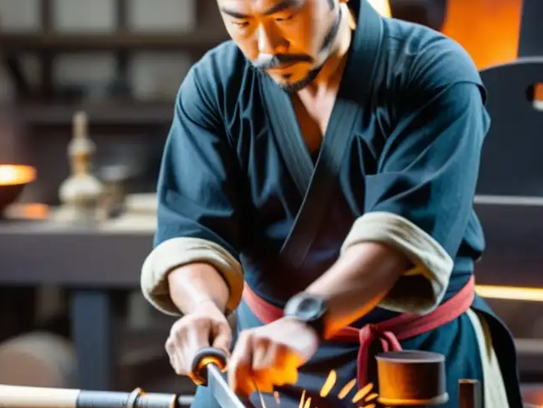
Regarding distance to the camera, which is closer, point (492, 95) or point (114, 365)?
point (492, 95)

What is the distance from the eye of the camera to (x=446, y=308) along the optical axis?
246 centimetres

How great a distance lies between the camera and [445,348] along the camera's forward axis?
8.07 ft

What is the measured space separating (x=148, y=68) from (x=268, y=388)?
5.90 meters

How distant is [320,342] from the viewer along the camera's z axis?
2.08 meters

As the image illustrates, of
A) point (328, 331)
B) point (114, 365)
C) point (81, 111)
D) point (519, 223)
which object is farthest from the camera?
point (81, 111)

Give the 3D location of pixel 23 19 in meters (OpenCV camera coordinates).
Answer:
(-1.48, -1.10, 7.96)

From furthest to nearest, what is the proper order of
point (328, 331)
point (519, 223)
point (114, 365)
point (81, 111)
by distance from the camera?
point (81, 111), point (114, 365), point (519, 223), point (328, 331)

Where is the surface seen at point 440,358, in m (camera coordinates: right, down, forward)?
(0.27, 0.25, 2.12)

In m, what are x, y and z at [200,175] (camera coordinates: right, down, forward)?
(-0.13, -0.05, 2.41)

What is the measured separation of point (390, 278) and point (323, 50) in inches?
15.8

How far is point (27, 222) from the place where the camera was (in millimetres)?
5122

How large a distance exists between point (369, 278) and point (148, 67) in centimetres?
573

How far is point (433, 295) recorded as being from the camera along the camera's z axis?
89.5 inches

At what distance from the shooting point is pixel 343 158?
2.35m

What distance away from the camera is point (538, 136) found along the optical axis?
11.8ft

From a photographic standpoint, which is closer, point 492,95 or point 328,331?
point 328,331

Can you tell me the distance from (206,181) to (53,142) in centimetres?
562

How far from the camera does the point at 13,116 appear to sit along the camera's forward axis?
7772mm

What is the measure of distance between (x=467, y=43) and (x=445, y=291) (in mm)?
4630

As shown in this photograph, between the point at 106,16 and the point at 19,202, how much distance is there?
1212mm

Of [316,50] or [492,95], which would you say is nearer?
[316,50]

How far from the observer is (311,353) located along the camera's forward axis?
2.03 metres
